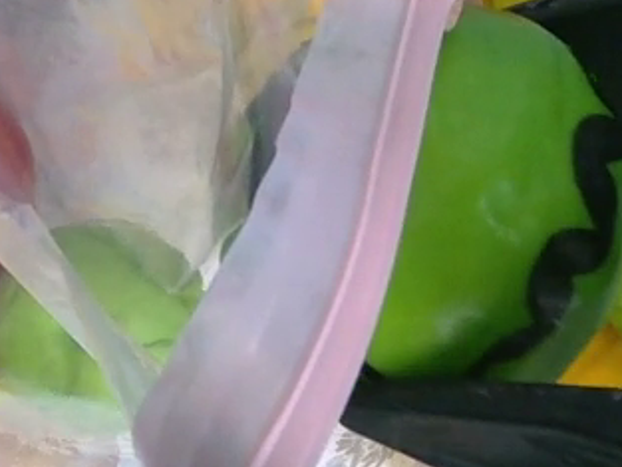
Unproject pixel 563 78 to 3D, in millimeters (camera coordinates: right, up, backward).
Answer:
(41, 25, -149)

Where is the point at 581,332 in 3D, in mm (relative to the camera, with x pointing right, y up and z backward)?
(45, -17, -149)

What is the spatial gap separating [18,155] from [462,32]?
0.148 meters

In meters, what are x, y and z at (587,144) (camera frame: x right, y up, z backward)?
(0.044, 0.014, -0.146)

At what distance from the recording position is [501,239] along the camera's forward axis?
13.7 centimetres

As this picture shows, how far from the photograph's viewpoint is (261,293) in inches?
3.98

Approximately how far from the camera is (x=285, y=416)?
0.094m

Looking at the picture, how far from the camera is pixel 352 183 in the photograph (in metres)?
0.104

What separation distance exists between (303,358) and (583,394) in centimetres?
5.4

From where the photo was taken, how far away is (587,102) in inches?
5.90

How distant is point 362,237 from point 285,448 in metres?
0.026

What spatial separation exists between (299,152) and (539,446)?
62 millimetres

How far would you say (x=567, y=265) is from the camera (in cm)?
14.2

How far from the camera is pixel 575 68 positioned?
0.153 meters

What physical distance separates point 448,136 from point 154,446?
68mm

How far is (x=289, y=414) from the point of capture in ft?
0.308

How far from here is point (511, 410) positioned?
13.3cm
